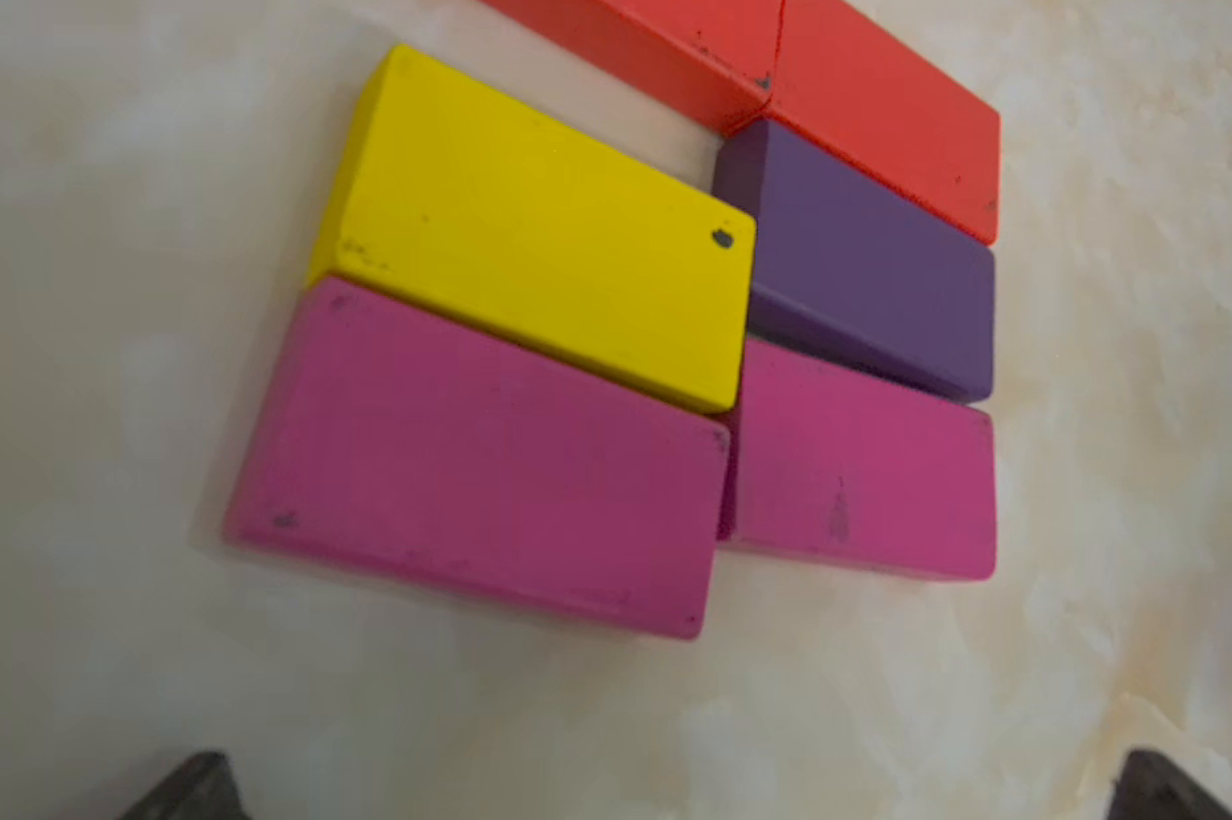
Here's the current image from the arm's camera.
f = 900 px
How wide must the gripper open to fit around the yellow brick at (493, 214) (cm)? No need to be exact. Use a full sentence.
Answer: In reality, the yellow brick at (493, 214) is 3 centimetres wide.
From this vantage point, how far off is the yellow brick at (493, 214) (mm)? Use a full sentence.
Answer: Looking through the camera, the yellow brick at (493, 214) is about 114 millimetres away.
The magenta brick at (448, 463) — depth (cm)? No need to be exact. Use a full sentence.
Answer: The magenta brick at (448, 463) is at a depth of 10 centimetres.
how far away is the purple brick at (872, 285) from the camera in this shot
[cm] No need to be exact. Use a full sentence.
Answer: The purple brick at (872, 285) sits 15 centimetres from the camera.
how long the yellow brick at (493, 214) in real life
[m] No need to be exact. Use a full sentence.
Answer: In the real world, the longest dimension of the yellow brick at (493, 214) is about 0.06 metres.
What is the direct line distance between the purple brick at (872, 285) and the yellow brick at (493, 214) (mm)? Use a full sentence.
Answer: The 3D distance between the purple brick at (872, 285) and the yellow brick at (493, 214) comes to 70 millimetres.
